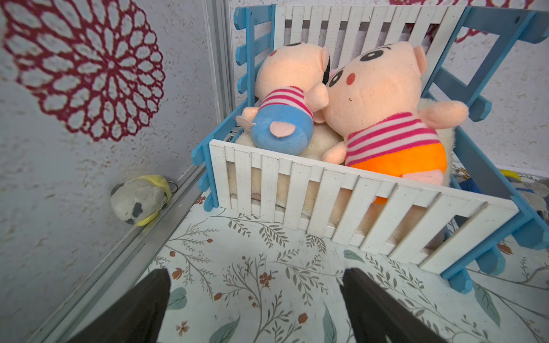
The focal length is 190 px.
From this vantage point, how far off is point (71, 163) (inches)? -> 9 in
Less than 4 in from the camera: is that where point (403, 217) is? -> Nope
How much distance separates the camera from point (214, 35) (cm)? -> 40 cm
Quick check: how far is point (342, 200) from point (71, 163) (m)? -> 0.30 m
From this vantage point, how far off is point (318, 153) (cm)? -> 27 cm
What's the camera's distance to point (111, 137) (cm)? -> 25 cm
